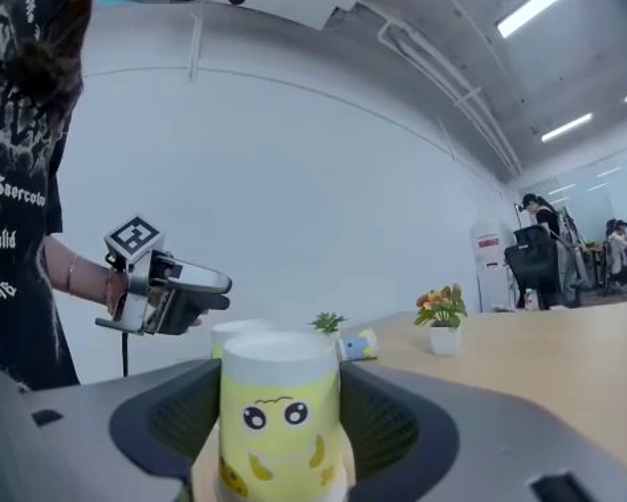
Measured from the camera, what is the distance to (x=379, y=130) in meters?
1.404

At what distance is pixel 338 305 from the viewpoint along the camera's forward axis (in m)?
0.851

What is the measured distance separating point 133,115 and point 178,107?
21.7 cm

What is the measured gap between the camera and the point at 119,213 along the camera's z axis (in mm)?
509

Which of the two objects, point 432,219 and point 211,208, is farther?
point 432,219

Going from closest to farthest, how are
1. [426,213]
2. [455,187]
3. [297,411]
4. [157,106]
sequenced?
[297,411]
[157,106]
[426,213]
[455,187]

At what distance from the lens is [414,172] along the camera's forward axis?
1481mm

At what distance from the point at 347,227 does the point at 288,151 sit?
471 millimetres

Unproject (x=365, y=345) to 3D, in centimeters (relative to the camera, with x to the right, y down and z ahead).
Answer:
(12.3, 21.2, 42.8)

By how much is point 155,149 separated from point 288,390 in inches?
37.88

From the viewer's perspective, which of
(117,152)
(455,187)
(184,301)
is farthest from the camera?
(455,187)

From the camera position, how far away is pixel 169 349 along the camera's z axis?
1.651 feet

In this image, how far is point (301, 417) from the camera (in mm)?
71

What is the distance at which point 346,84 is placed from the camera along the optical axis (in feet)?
4.611

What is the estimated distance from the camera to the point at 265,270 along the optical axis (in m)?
0.728

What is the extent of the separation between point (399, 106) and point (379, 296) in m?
1.968

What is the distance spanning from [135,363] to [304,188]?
0.974 meters

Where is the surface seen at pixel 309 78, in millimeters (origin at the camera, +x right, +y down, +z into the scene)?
(17, -1229, 1191)

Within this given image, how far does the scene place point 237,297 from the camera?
0.655m

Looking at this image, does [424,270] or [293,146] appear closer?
[293,146]

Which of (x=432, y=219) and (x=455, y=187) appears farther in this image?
(x=455, y=187)

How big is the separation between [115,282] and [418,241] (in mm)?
1446

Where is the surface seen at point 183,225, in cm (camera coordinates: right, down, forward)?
(-46.1, -9.7, 61.8)
